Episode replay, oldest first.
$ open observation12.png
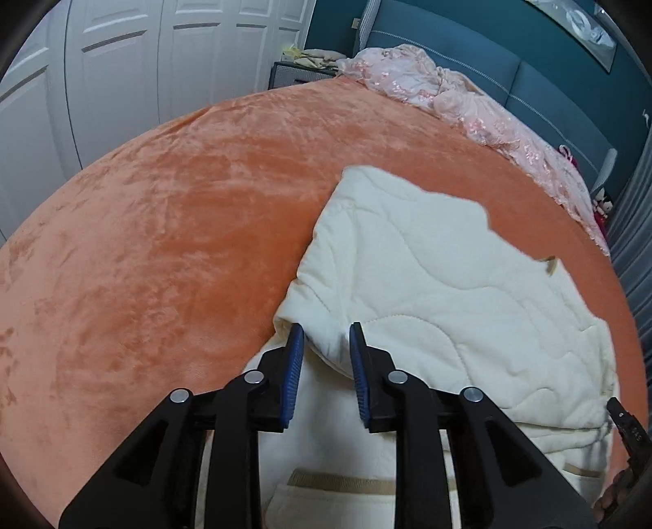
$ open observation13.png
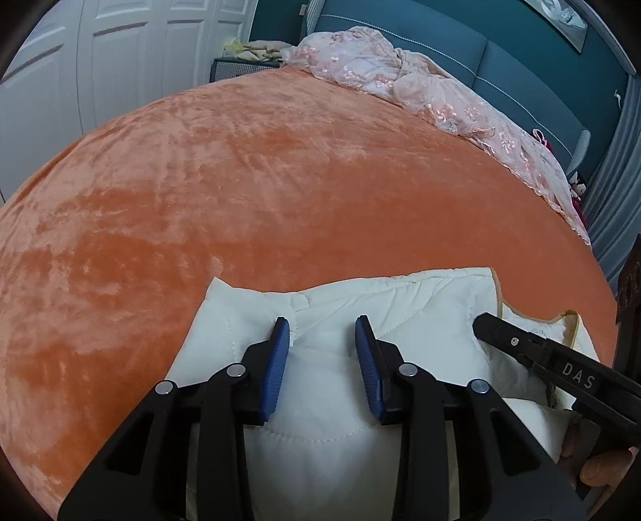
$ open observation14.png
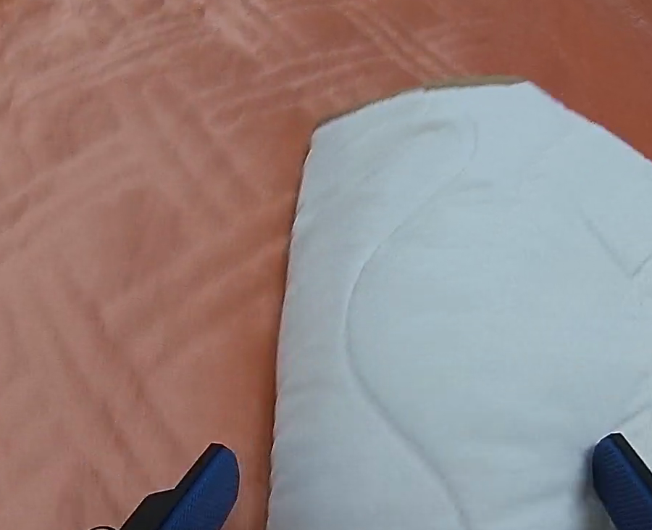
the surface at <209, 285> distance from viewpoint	181 mm
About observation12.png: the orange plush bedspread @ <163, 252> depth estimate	170 mm
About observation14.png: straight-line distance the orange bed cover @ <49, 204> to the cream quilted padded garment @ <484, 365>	201 mm
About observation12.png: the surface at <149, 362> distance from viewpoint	119 mm
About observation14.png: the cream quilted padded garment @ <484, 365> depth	114 mm
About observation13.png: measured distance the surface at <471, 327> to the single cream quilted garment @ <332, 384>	103 mm
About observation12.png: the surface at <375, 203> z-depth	229 mm
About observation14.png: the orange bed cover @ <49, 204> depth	186 mm
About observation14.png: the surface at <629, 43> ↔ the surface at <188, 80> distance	587 mm
